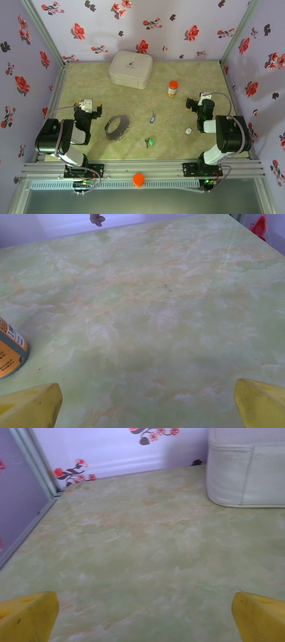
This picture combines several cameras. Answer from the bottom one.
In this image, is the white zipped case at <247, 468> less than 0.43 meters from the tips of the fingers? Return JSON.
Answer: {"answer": true}
